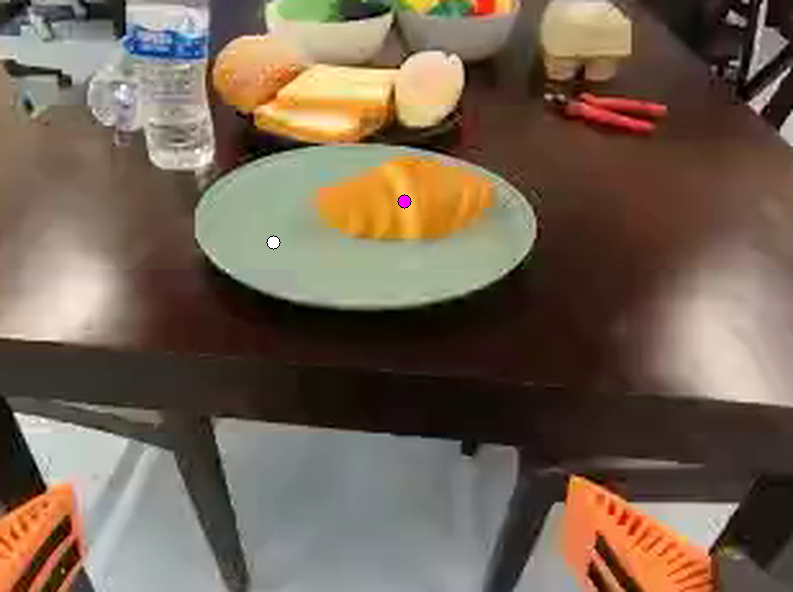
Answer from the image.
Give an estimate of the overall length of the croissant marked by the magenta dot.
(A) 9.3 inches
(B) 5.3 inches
(B)
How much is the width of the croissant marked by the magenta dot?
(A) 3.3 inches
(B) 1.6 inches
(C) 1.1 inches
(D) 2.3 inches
(D)
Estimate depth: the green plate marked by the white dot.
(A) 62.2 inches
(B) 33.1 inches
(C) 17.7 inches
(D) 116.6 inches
(C)
